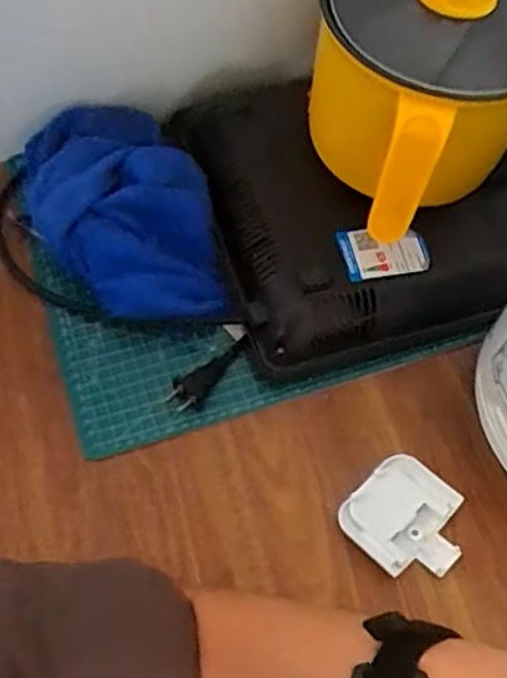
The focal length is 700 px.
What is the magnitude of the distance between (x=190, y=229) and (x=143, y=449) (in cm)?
17.1

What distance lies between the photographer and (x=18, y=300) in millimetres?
585

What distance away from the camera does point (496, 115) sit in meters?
0.463

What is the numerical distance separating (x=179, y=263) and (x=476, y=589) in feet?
1.042

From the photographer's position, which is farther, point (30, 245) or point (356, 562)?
point (30, 245)

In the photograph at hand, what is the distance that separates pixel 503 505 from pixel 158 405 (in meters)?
0.260

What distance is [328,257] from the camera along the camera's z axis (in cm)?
53.4

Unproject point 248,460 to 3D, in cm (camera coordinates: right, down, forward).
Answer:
(-0.4, 8.9, 50.9)

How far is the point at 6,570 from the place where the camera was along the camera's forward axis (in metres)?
0.327

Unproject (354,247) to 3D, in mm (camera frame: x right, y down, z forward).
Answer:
(75, -68, 524)

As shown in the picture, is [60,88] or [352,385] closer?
[352,385]

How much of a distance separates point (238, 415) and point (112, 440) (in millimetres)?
96

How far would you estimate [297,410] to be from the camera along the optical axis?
0.530 metres

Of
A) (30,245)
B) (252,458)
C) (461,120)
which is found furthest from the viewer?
(30,245)

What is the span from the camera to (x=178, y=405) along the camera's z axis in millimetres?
521

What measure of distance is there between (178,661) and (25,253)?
378mm

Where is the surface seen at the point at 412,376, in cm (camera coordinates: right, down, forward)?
(12.5, 3.0, 55.1)

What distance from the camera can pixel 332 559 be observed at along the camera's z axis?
475 mm

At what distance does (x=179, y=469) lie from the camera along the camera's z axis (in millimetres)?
506

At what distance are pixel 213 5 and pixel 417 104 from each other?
186 mm

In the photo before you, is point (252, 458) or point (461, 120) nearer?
point (461, 120)

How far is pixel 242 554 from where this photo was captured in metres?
0.477

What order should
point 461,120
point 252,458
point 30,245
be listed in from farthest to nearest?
point 30,245 > point 252,458 > point 461,120
